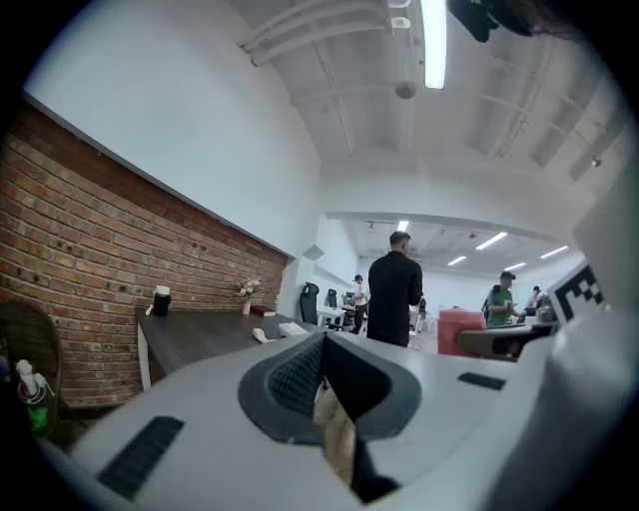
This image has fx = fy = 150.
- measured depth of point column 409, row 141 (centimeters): 162
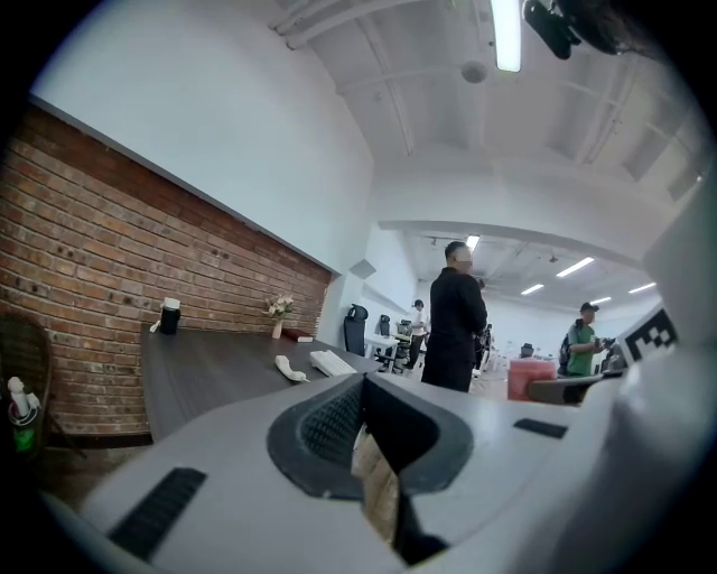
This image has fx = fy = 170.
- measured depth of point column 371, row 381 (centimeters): 9
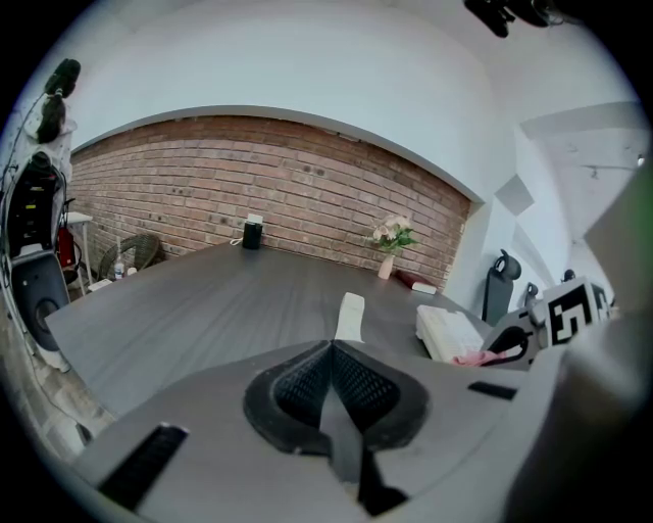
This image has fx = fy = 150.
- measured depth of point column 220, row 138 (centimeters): 60
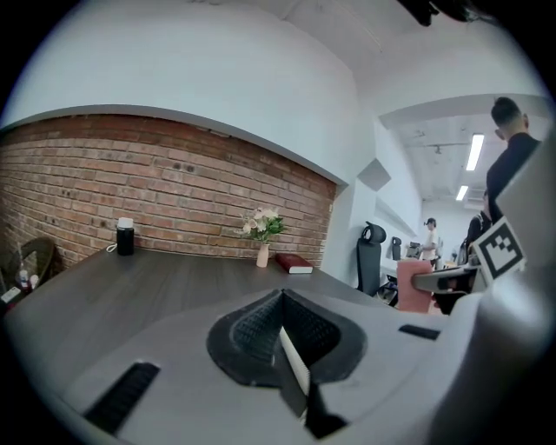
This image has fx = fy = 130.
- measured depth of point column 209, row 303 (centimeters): 32
